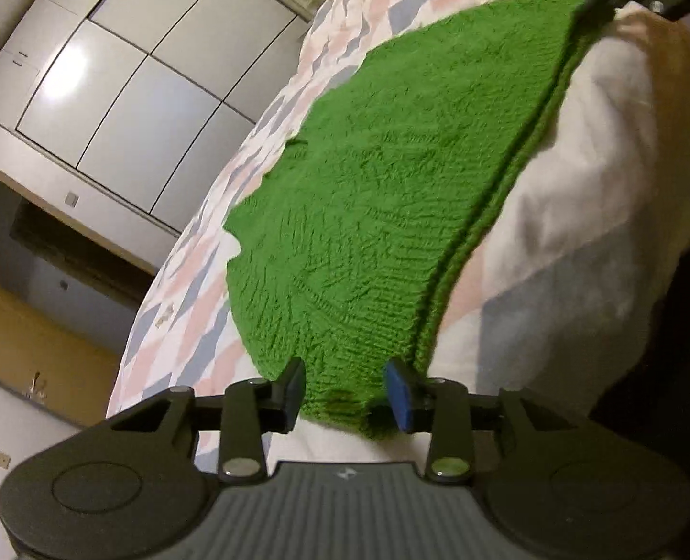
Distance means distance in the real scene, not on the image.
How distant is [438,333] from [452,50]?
0.876ft

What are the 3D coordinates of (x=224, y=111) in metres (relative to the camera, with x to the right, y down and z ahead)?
(-0.784, -1.096, 2.051)

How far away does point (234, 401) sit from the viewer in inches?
3.61

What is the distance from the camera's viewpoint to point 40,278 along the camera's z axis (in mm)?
2657

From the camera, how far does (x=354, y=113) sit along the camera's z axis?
1.287 feet

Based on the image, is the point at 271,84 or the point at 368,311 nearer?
the point at 368,311

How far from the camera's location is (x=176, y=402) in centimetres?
8.6

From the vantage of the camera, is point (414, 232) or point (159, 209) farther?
point (159, 209)

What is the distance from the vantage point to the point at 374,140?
298mm

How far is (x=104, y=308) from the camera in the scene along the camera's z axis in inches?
120.80

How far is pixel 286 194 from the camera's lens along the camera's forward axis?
1.394 feet

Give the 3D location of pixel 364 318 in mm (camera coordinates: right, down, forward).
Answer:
(10, 21, 193)

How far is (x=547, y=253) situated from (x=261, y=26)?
2.559 m

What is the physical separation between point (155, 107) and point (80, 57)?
2.383ft

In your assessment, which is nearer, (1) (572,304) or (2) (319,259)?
(1) (572,304)

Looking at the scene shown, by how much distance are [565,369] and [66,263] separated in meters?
3.979

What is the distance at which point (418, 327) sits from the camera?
0.162 meters

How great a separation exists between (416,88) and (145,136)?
7.297 feet

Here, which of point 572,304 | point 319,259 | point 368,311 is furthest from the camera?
point 319,259

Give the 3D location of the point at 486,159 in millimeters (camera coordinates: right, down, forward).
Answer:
(76, -65, 175)

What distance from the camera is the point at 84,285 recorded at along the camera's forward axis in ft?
9.574

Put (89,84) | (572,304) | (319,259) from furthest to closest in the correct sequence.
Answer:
(89,84)
(319,259)
(572,304)

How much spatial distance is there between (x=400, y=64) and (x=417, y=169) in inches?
8.58
